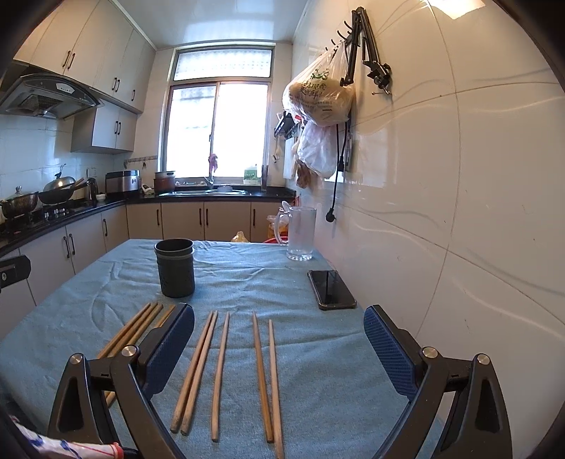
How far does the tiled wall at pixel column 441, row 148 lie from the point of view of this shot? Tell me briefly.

It's about 0.29 meters away.

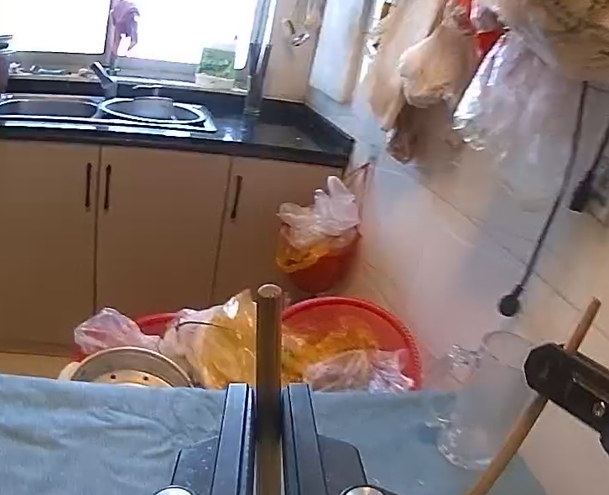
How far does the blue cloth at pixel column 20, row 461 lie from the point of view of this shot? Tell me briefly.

It's about 0.40 meters away.

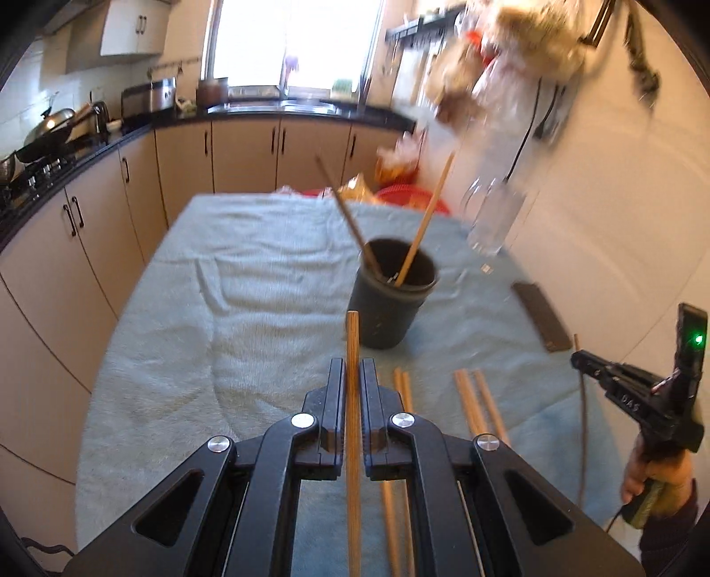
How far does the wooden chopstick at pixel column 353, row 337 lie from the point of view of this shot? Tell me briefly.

It's about 0.13 meters away.

